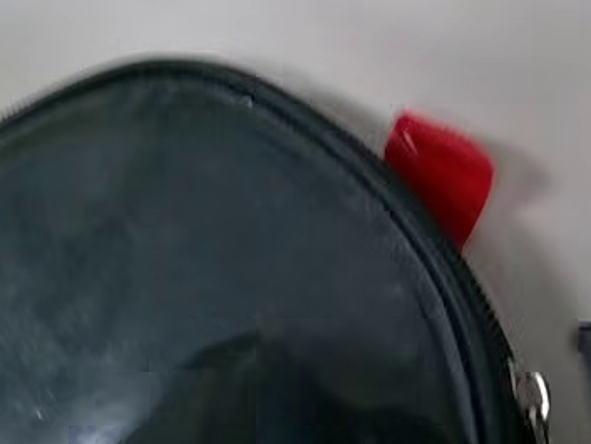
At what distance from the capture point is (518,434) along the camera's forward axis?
8.8cm

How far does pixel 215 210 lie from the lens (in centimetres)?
12.6

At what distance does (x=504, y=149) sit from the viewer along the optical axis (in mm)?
129

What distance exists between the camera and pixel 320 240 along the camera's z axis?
0.11 m

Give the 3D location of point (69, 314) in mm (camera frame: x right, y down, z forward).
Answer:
(-43, 18, 130)

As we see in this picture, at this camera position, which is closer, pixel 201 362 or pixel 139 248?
pixel 201 362

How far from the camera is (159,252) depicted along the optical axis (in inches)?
5.03

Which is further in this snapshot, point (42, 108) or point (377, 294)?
point (42, 108)

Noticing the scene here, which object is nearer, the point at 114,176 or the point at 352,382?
the point at 352,382

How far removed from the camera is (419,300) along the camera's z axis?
3.98 inches

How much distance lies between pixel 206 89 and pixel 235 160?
0.02m

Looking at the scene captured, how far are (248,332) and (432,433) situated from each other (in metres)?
0.04

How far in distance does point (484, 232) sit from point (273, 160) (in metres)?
0.04

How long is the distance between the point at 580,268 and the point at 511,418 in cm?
3.7

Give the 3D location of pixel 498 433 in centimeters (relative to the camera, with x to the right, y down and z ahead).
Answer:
(2.8, 2.9, 8.8)

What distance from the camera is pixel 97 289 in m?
0.13

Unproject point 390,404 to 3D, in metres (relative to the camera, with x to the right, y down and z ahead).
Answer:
(0.014, 0.027, 0.095)

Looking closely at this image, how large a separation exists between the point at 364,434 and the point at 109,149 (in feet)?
0.27

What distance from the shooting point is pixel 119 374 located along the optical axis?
12.1 centimetres

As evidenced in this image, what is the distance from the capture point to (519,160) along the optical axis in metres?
0.13
